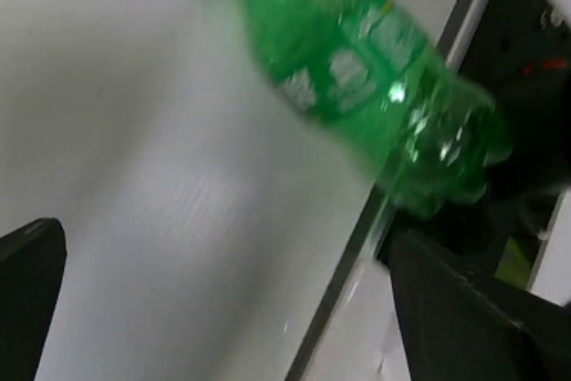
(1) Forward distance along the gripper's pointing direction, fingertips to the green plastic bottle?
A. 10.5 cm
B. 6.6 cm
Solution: A.
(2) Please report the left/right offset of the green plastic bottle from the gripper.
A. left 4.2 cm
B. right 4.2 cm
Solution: B.
